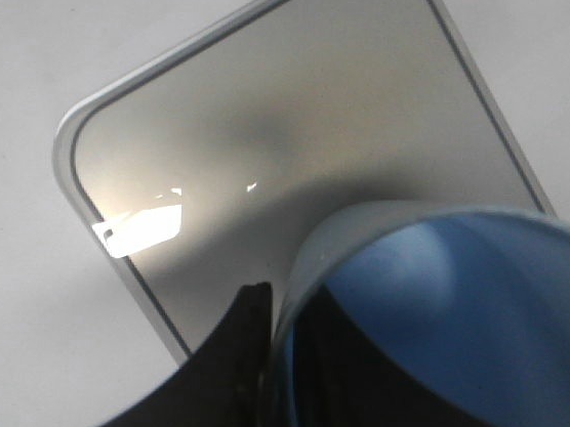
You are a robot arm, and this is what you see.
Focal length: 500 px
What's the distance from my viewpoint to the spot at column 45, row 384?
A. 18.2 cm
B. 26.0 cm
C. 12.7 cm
A.
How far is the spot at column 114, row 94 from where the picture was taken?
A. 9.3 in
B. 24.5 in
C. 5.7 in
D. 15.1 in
C.
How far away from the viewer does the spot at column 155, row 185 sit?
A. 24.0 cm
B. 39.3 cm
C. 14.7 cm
C.
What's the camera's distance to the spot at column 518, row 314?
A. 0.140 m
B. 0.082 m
A.
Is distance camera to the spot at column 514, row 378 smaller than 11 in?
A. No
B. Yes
B.
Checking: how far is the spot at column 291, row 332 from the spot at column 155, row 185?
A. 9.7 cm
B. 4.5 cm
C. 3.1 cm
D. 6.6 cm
D.
